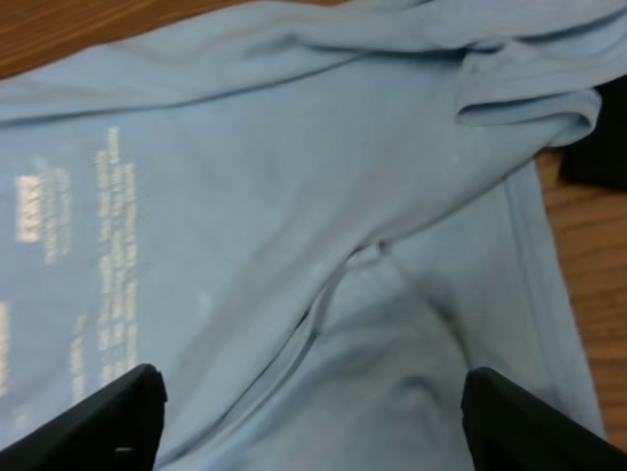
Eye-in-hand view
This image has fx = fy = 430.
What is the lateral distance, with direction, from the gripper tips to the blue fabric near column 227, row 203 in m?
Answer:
0.046 m left
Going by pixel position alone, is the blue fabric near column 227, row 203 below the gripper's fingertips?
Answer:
no
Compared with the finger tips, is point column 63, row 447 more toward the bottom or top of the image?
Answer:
bottom
